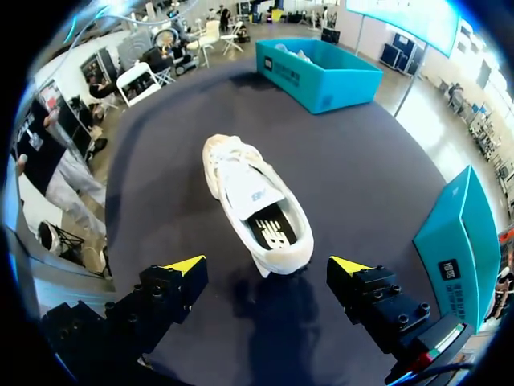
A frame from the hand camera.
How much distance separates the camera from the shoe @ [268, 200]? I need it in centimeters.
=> around 21.1 centimeters
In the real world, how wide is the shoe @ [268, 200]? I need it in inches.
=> around 3.4 inches
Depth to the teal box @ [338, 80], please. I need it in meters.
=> around 0.332 meters
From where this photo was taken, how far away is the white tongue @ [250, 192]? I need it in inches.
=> around 8.5 inches
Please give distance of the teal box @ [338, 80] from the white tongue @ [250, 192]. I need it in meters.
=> around 0.377 meters
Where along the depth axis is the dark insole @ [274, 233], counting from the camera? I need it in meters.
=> around 0.243 meters
